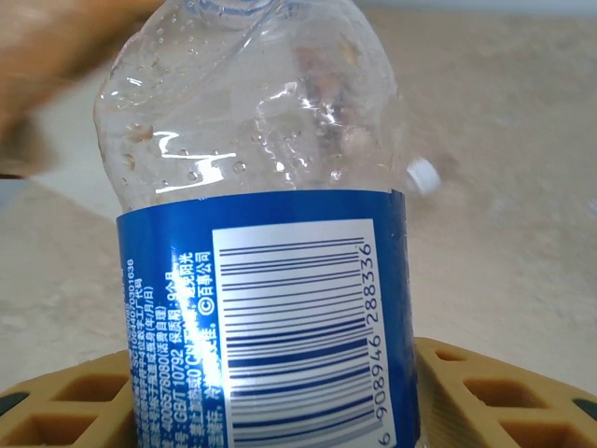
**Question:** Of the point at x=532, y=273 and the point at x=483, y=52, which one is farther from the camera?
A: the point at x=483, y=52
B: the point at x=532, y=273
**Answer:** A

**Question:** which of the point at x=584, y=313 and the point at x=557, y=193 does the camera see from farther away
A: the point at x=584, y=313
B: the point at x=557, y=193
**Answer:** B

**Question:** What depth would a depth sensor at the camera report for the point at x=472, y=333?
A: 29.2 cm
B: 17.7 cm
**Answer:** A

**Question:** Is the point at x=518, y=87 less than 81 cm from the camera?
A: Yes
B: No
**Answer:** A

**Question:** Camera-to-point at x=35, y=123 range?
A: 17.6 cm
B: 8.7 cm
**Answer:** A

**Question:** How far are the point at x=472, y=333 and the point at x=557, y=193 from each other?
A: 27.3 cm
B: 50.5 cm
C: 93.3 cm
D: 14.8 cm
**Answer:** D

